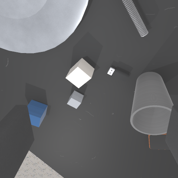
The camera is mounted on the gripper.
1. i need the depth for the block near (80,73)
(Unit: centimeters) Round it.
28
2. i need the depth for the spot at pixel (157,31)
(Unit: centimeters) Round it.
23
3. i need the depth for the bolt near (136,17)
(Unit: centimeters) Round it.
21
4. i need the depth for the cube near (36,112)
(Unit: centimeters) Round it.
38
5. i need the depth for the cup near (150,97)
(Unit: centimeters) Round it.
22
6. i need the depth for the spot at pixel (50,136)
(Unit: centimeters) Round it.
49
